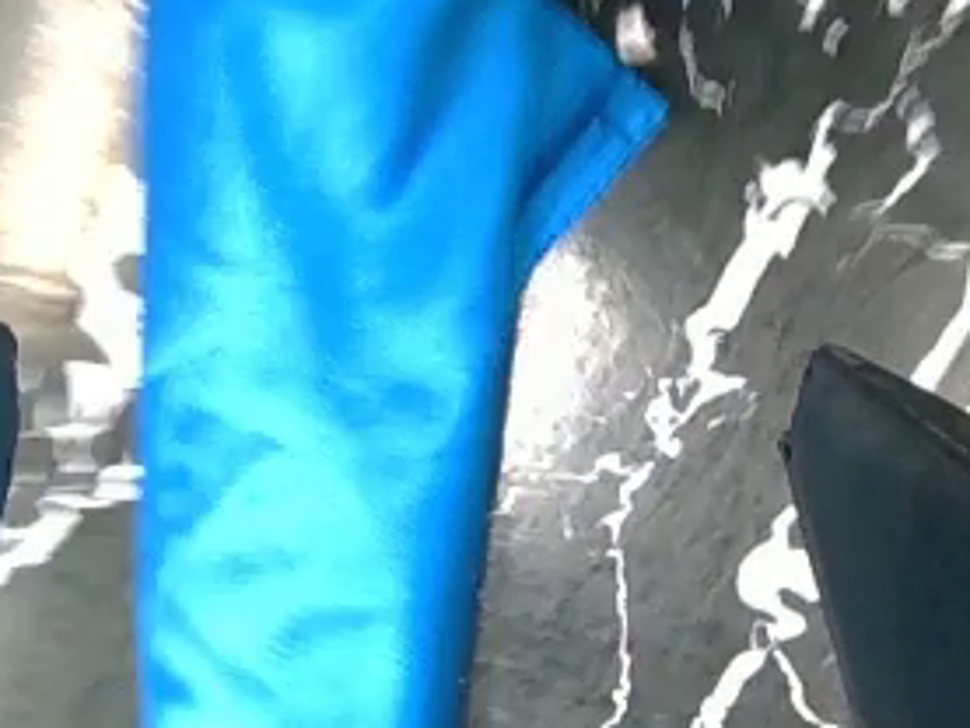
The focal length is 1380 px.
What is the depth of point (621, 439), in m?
0.242
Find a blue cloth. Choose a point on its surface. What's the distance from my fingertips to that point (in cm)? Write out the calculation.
Where the fingertips would meet: at (386, 372), depth: about 14.9 cm
Blue cloth: at (383, 124), depth: about 20.1 cm
Ahead = object depth - fingertip depth = 20.1 - 14.9 = 5.2 cm
Right of the fingertips: about -0.1 cm
Down from the fingertips: about -2.9 cm
Straight-line distance = sqrt(ahead^2 + right^2 + down^2) = sqrt(5.2^2 + (-0.1)^2 + (-2.9)^2) = 6.0 cm
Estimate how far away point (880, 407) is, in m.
0.121
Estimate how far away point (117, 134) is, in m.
0.243
